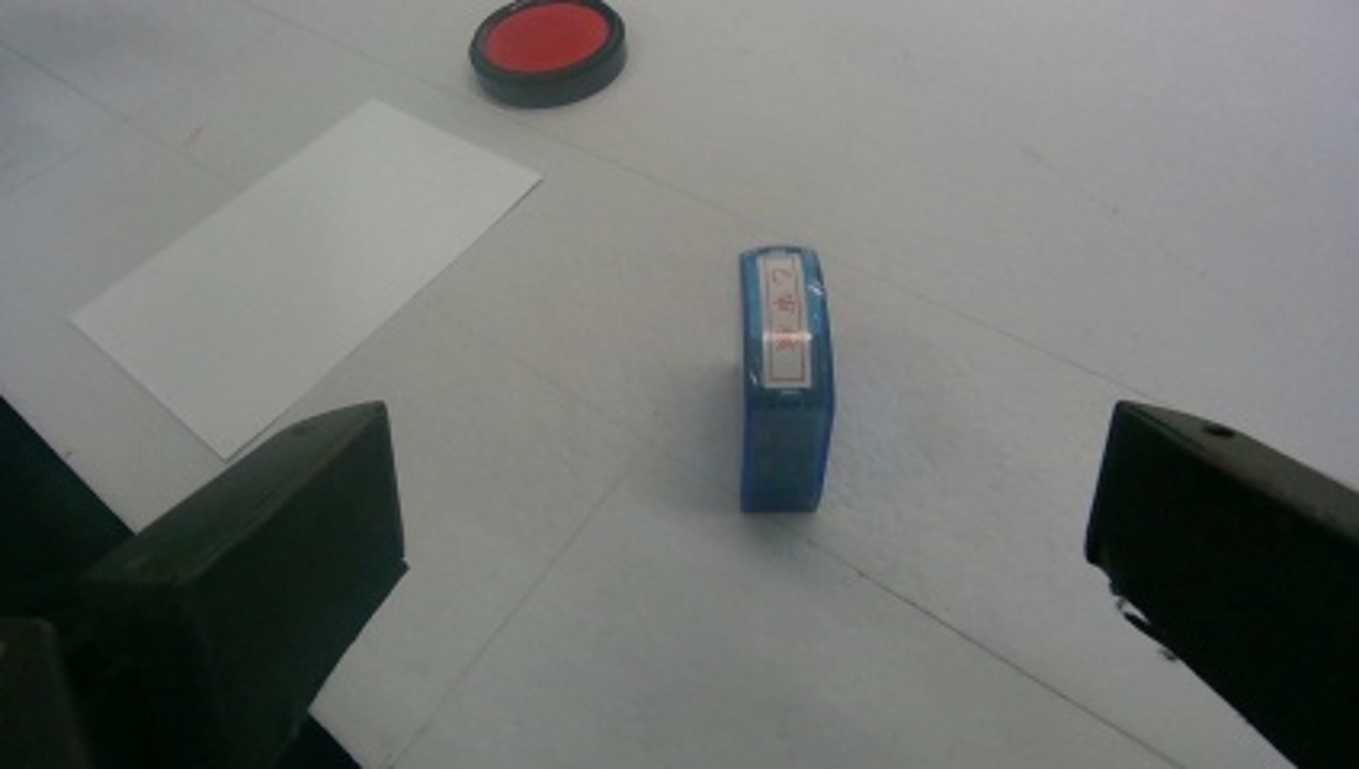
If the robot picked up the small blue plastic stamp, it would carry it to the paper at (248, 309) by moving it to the left in the frame.
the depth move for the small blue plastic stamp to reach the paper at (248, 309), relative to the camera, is farther
